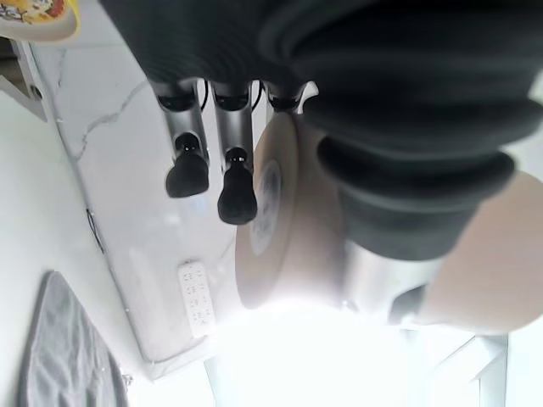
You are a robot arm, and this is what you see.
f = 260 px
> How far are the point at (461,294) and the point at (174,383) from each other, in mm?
~836 millimetres
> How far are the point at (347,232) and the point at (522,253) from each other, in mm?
~75 millimetres
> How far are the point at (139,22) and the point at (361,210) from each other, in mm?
~72 millimetres
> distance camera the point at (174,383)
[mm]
~726 millimetres
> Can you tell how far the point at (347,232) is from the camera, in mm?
~80 millimetres
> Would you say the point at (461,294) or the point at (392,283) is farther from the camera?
the point at (461,294)
